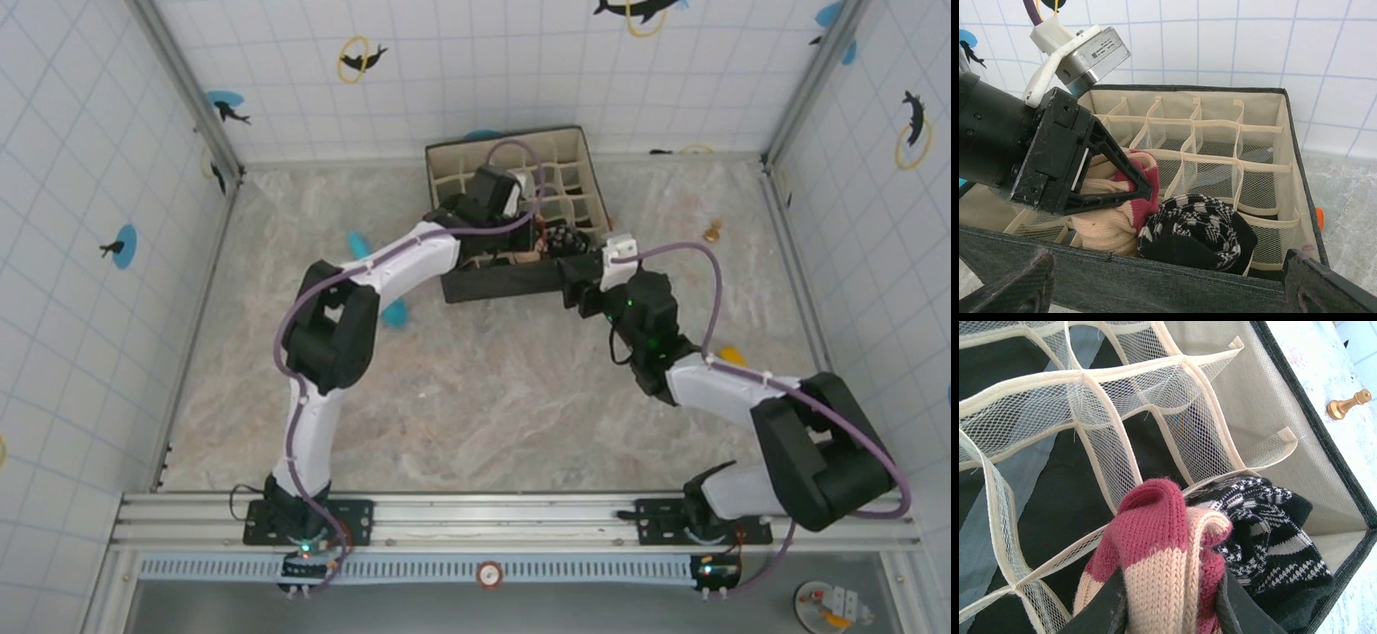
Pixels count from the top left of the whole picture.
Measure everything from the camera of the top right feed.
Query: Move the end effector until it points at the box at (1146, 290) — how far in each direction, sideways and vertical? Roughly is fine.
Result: left by 1 cm and down by 9 cm
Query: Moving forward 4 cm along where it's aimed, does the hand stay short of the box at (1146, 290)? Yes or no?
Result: yes
